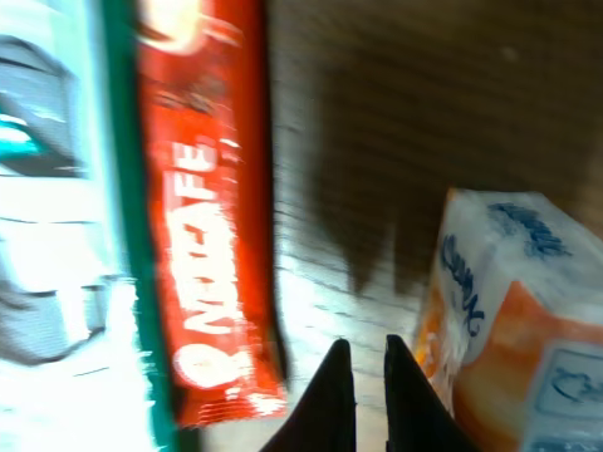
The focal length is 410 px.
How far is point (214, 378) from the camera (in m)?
0.11
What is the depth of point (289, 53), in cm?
8.6
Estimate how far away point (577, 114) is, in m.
0.09
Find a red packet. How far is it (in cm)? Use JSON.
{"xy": [202, 43], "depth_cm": 7.7}
